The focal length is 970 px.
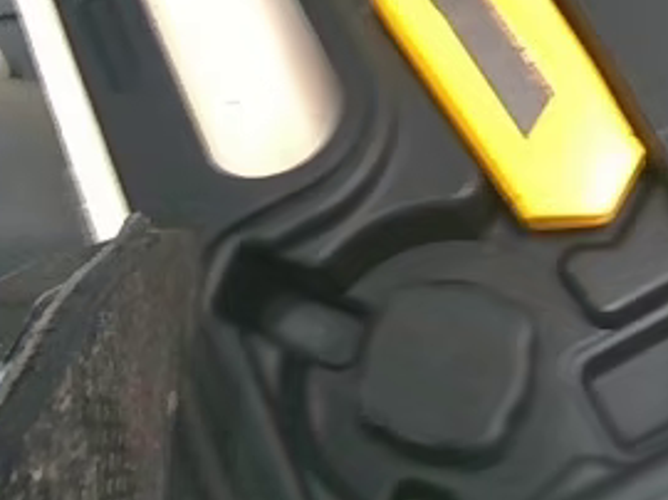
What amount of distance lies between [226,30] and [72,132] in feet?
0.113

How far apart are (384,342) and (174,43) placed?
0.081 m

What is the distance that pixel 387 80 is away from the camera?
6.47 inches

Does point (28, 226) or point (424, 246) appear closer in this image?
point (424, 246)

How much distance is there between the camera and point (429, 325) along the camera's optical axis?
148 mm

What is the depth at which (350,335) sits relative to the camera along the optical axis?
0.158 m

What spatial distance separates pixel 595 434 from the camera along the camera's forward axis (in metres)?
0.139

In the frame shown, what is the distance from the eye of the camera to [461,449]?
0.140m

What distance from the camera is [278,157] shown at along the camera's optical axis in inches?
7.02

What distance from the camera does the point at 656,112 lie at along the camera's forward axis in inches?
5.91

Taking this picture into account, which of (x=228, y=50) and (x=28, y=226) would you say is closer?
(x=228, y=50)

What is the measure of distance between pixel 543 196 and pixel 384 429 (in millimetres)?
44

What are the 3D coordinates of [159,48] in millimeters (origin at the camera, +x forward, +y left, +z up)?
(172, 30, 35)

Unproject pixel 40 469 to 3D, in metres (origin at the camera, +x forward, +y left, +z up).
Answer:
(0.068, 0.019, -0.014)

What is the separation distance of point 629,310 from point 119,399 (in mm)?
89

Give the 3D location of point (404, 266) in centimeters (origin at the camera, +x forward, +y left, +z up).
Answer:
(16.0, -1.2, -0.3)

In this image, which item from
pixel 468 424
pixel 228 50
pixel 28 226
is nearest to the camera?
pixel 468 424

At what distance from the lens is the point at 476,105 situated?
0.159m

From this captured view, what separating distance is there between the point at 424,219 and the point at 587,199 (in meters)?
0.027

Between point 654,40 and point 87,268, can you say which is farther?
point 654,40

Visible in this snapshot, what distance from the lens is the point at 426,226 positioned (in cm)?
15.9

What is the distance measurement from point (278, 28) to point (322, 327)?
0.064 m

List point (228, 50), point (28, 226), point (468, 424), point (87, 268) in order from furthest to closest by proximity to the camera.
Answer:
point (28, 226) → point (228, 50) → point (468, 424) → point (87, 268)
